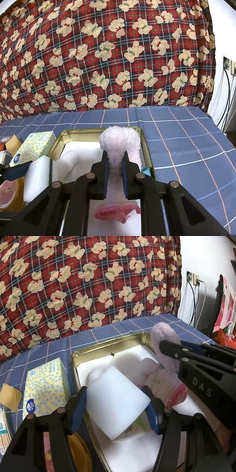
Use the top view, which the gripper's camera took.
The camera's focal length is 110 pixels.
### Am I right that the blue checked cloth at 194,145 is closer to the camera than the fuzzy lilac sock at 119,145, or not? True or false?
false

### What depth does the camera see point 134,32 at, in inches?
about 12.2 inches

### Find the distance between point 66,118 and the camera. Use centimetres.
about 41.0 centimetres

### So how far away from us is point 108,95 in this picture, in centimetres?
about 43.9 centimetres

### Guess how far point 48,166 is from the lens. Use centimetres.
about 10.9 centimetres

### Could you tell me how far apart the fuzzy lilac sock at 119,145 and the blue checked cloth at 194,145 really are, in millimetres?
about 254 millimetres

